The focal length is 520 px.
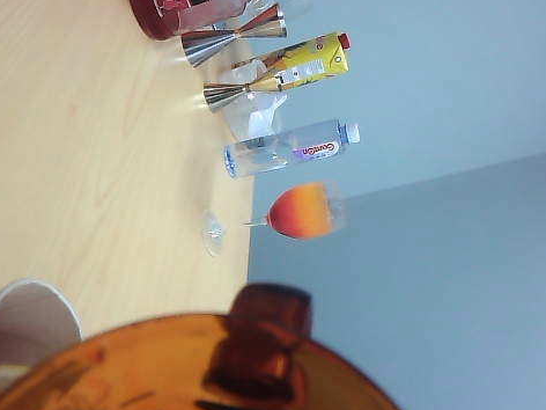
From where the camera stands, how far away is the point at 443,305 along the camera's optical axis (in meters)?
1.941

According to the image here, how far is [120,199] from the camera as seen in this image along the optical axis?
21.91 inches

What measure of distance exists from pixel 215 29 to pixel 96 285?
20.70 inches

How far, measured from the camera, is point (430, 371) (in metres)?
1.780

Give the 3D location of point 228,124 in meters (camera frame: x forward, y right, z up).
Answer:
(0.975, -0.082, 0.149)

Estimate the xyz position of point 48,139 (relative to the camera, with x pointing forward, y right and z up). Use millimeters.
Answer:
(464, -197, 57)

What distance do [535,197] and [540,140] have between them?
0.274 meters

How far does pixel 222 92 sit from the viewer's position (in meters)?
0.908

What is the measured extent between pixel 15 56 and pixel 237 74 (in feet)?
1.833

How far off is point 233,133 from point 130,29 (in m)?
0.339

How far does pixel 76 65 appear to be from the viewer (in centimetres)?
53.7

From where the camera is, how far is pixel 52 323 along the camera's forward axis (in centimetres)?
29.8

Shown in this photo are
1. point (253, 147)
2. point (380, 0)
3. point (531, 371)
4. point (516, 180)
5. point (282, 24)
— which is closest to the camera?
point (282, 24)

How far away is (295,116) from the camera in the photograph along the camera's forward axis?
7.246 ft

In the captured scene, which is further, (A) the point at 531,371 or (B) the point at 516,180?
(B) the point at 516,180

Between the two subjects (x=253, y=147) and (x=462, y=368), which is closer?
(x=253, y=147)

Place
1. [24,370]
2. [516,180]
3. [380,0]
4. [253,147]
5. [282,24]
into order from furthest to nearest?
[516,180] > [380,0] > [253,147] > [282,24] > [24,370]

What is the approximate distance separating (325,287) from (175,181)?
1.547 meters

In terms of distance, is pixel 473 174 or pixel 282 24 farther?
pixel 473 174

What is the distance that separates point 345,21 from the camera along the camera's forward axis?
1913 mm

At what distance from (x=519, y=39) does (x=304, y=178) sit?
102.6 cm

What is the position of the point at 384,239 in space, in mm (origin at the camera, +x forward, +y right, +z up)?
(2263, 481, -147)

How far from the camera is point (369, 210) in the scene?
242.0 cm
